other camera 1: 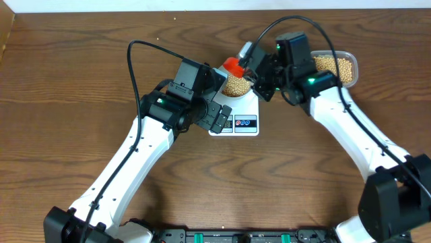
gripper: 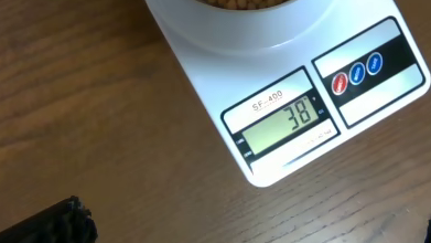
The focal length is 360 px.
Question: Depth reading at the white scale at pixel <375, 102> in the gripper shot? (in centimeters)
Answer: The depth is 24.3 centimeters.

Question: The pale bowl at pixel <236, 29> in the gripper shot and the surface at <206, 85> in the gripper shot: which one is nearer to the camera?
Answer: The pale bowl at pixel <236, 29> in the gripper shot is closer to the camera.

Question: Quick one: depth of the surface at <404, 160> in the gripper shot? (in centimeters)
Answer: That's 25.7 centimeters.

